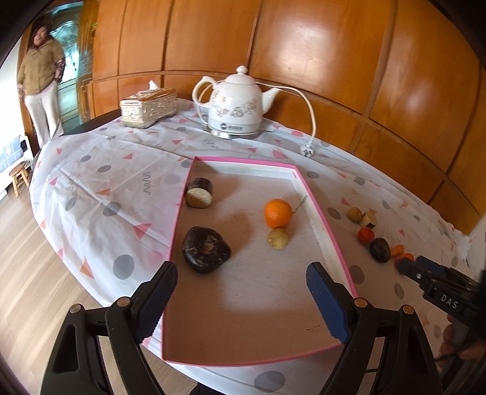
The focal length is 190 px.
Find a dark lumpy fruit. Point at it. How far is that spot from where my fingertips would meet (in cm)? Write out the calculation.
Where the fingertips would meet: pixel (240, 259), depth ≈ 13.1 cm
Dark lumpy fruit: pixel (205, 250), depth ≈ 17.7 cm
Forward = object depth − fingertip depth = 17.7 − 13.1 = 4.6 cm
Right of the fingertips ≈ -3.5 cm
Down from the fingertips ≈ 0.3 cm
Straight-line distance = √(forward² + right² + down²) = √(4.6² + (-3.5)² + 0.3²) = 5.8 cm
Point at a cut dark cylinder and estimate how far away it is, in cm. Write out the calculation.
Position in the image: (198, 195)
Opposite edges: (198, 177), (198, 208)
Apparent span = 208 − 177 = 31 px
Actual span ≈ 4.1 cm
Depth = focal length × actual span ÷ apparent span = 190 × 4.1 ÷ 31 = 25.1 cm
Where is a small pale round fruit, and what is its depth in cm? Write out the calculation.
Position in the image: (279, 238)
Opposite edges: (270, 246), (286, 230)
Apparent span = √((286 − 270)² + (246 − 230)²) = 23 px
Actual span ≈ 2.5 cm
Depth = focal length × actual span ÷ apparent span = 190 × 2.5 ÷ 23 = 20.7 cm
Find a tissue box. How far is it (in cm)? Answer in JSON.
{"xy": [145, 107], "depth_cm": 42.3}
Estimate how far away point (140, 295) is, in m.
0.071
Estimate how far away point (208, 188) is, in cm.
24.1
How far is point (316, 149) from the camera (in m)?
0.495
